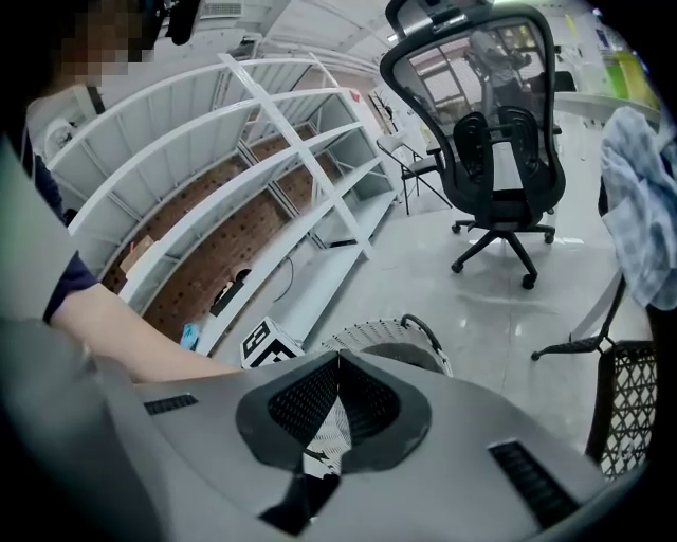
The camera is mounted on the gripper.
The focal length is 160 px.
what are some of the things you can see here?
shelves, an office chair, baskets, a checked cloth
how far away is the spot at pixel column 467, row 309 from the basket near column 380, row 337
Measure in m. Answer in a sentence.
I'd say 0.493 metres.
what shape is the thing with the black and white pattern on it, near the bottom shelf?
it's shaped like a cube.
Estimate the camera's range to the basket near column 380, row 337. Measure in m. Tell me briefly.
Maybe 0.464 metres.
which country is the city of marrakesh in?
morocco
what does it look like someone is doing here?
it's hard to be sure, but they seem to be holding the gripper over a white woven basket, maybe to pick something up or drop it in.
